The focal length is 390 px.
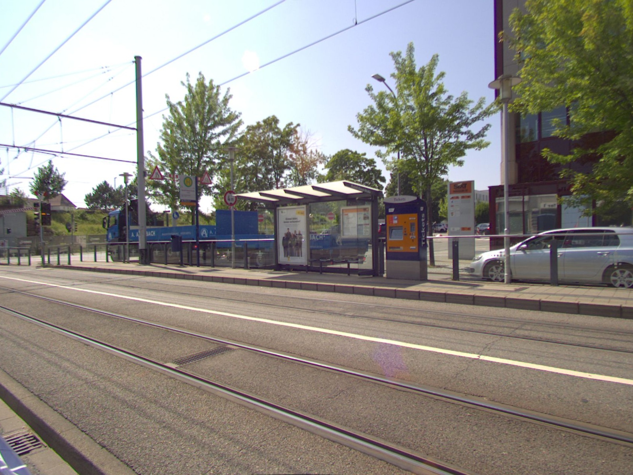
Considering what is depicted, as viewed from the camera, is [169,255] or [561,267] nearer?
[561,267]

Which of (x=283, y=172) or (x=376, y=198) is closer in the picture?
(x=376, y=198)

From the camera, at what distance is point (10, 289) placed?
11.4 m

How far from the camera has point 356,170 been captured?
60.1m

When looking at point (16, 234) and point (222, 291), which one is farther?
point (16, 234)

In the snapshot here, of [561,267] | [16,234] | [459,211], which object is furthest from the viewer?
[16,234]

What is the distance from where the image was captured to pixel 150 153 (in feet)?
82.0

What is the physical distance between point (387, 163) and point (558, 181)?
7.26m

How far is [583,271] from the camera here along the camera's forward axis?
944cm

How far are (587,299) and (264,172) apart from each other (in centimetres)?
4283

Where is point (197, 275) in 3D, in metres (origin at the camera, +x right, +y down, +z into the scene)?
(-3.72, 1.14, 12.13)

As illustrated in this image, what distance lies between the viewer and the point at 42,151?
1535cm

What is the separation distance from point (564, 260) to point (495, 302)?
415 centimetres

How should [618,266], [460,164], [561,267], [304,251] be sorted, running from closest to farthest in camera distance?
[618,266], [561,267], [304,251], [460,164]

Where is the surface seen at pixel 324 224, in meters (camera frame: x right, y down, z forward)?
(0.23, -0.39, 12.05)

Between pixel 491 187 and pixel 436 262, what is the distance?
27.5 ft

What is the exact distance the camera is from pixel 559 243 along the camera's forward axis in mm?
9985

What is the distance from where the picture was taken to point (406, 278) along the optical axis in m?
9.29

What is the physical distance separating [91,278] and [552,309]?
14.1 m

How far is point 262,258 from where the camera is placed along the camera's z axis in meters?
15.5

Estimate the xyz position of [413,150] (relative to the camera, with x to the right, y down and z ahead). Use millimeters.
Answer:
(3779, -3290, 15567)

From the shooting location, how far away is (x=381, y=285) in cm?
815

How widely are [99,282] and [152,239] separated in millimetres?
8250
